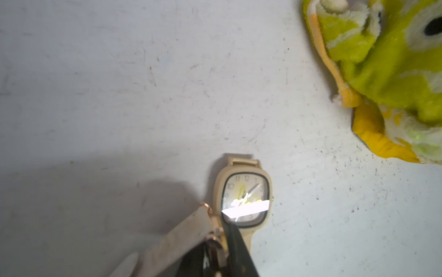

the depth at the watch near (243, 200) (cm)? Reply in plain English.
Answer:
I'd estimate 9.9 centimetres.
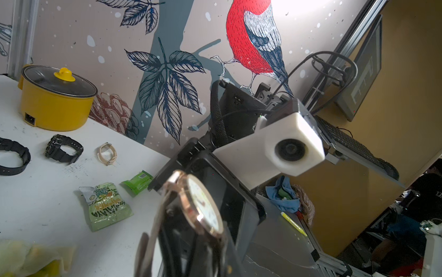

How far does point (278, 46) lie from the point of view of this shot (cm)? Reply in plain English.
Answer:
That's 62.1 centimetres.
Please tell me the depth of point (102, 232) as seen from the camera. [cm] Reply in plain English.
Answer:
Its depth is about 35.8 centimetres.
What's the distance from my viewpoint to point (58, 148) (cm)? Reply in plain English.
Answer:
It's roughly 41.7 centimetres from the lens.
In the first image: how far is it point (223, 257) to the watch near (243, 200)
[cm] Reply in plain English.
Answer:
Somewhere around 3.0 centimetres.
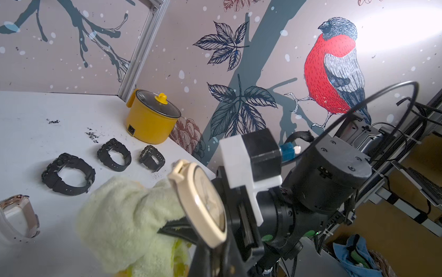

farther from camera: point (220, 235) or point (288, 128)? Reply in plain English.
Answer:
Point (288, 128), it's more distant.
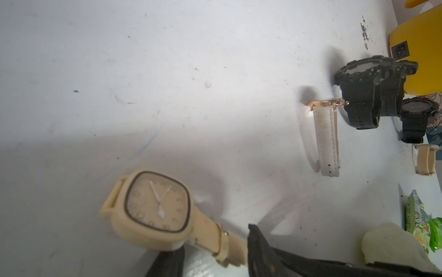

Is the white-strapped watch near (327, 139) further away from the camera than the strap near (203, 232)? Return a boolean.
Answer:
true
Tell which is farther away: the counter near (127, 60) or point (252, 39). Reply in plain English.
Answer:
Point (252, 39), by depth.
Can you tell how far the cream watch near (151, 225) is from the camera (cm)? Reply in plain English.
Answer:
7.1 centimetres, roughly.
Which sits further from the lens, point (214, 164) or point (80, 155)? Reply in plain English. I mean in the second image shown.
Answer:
Point (80, 155) is the more distant one.
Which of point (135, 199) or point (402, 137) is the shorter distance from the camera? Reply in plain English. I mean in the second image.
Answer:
That's point (135, 199).
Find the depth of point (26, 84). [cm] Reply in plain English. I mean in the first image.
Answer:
I'd estimate 6.8 centimetres.
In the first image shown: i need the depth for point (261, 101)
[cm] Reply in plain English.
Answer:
I'd say 11.2 centimetres.
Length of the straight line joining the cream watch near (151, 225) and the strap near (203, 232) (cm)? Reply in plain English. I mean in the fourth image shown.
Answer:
Roughly 3.0 centimetres in a straight line.
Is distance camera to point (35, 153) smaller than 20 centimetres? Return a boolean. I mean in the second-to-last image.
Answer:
false
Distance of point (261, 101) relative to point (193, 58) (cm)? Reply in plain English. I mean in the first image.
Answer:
It comes to 4.8 centimetres.
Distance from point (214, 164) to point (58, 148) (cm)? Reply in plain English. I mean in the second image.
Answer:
47.0 centimetres
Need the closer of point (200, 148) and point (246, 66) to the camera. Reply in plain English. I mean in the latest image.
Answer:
Should be point (200, 148).
